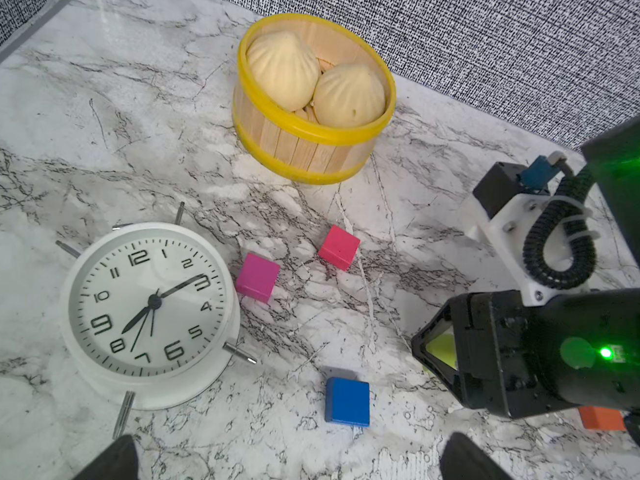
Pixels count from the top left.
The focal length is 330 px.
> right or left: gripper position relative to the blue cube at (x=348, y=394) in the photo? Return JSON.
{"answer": "left"}
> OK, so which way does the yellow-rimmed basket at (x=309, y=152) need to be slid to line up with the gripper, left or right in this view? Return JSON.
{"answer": "left"}
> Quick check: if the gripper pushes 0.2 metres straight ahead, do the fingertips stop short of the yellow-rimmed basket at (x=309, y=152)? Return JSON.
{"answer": true}
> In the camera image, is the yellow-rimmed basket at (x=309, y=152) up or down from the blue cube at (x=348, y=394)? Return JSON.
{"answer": "up"}
